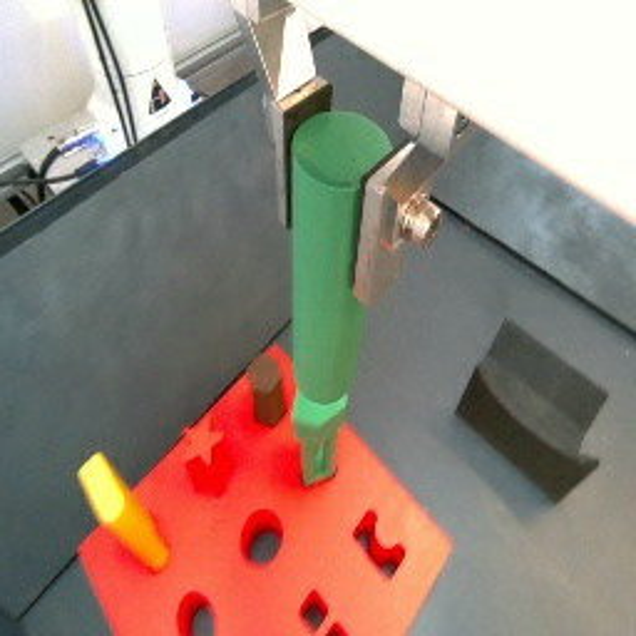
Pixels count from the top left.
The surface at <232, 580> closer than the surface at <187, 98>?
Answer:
yep
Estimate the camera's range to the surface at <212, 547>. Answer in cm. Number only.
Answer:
33.5
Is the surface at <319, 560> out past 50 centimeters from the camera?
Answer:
nope
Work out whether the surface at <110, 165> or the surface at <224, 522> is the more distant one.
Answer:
surface at <110, 165>
